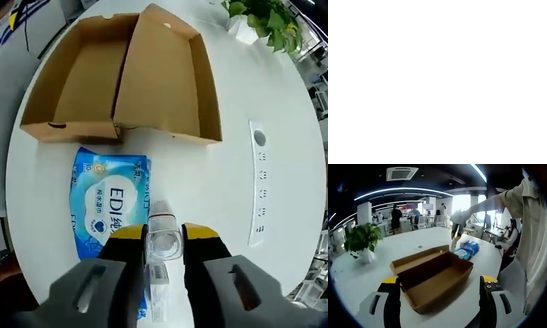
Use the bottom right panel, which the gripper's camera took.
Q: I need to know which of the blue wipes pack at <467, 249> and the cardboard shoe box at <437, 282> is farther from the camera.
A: blue wipes pack
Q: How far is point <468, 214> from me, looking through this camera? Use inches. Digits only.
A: 14.4
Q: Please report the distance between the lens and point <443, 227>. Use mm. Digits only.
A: 1292
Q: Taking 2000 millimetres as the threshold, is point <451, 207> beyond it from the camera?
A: yes
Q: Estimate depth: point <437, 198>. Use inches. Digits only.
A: 228.4
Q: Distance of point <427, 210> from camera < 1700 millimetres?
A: no
